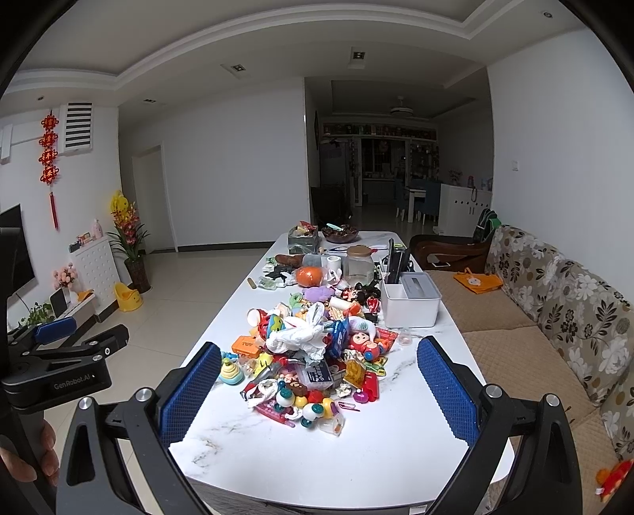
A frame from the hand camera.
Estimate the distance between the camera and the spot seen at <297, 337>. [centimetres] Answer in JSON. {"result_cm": 40.4}
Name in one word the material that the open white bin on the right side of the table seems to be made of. Plastic
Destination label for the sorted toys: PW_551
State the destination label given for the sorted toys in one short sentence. The sorted toys should go to PW_551.
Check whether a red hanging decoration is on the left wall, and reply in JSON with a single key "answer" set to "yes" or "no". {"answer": "yes"}
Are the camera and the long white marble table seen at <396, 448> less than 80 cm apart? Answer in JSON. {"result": true}
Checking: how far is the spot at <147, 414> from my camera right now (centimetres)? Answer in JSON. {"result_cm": 6.2}
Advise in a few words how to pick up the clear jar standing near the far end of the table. Grip its sides gently, keep upright.
